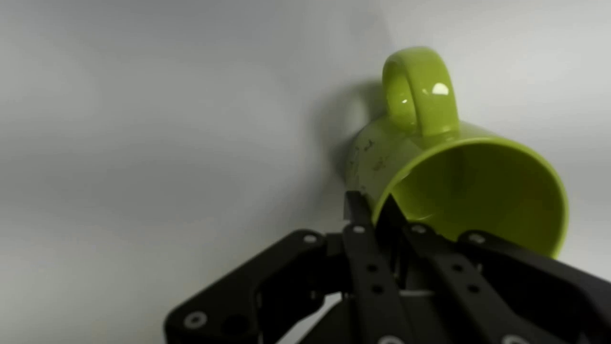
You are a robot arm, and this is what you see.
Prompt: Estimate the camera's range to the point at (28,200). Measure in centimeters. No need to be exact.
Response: It's roughly 25 centimeters from the lens.

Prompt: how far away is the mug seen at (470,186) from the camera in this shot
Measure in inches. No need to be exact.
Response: 8 inches, roughly.

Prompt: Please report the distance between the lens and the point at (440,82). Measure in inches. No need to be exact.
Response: The camera is 6 inches from the point at (440,82).

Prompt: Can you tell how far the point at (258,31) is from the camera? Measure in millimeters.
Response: Estimated at 203 millimeters.

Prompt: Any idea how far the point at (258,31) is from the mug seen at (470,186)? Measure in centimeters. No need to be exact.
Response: They're about 15 centimeters apart.

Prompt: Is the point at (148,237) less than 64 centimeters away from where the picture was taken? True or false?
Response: true

